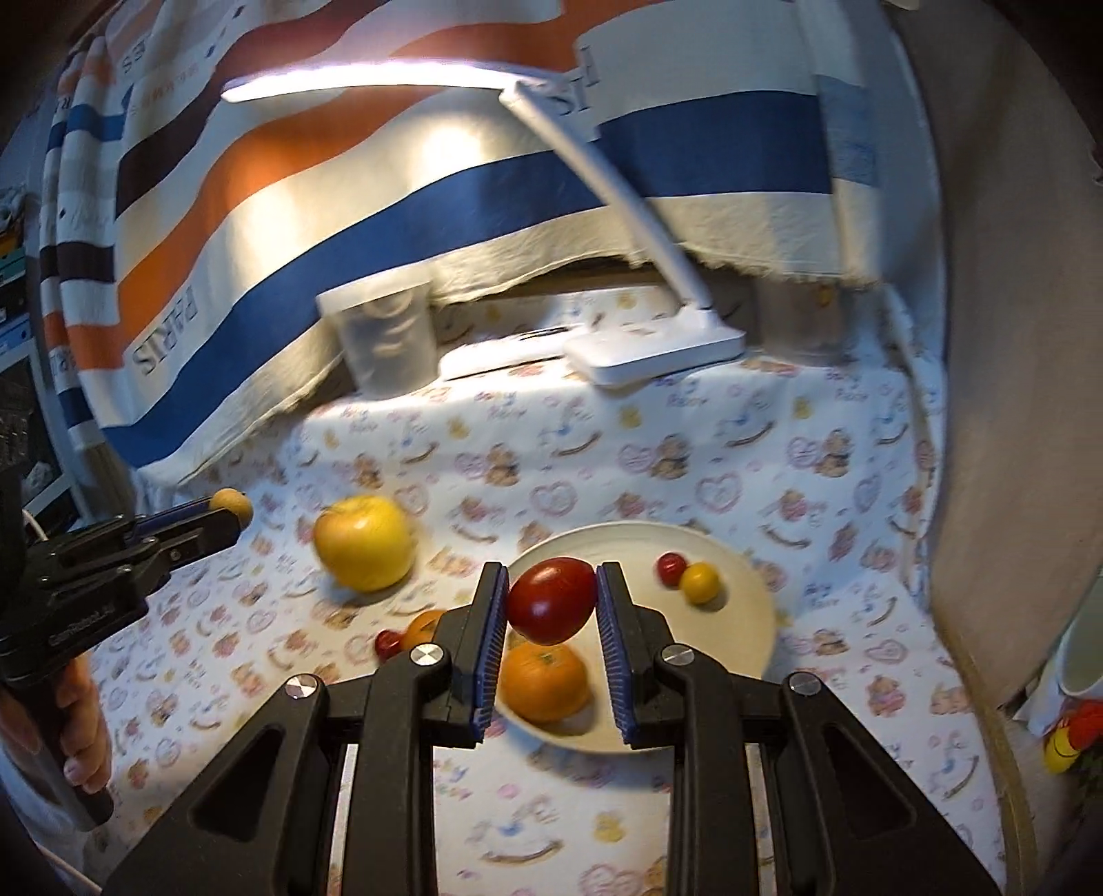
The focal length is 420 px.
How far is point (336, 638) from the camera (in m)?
0.291
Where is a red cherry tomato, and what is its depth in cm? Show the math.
Location: (553, 598)
Edges: (519, 633), (588, 564)
Apparent span = sqrt((588 - 519)^2 + (633 - 564)^2) = 98 px
True span ≈ 2.8 cm
Depth = focal length * true span / apparent span = 420 * 2.8 / 98 = 12.0 cm
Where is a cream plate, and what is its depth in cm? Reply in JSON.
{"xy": [733, 630], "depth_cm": 24.6}
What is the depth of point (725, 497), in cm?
31.1
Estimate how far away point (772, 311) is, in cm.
28.1
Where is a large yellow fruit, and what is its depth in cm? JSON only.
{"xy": [362, 536], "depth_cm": 31.3}
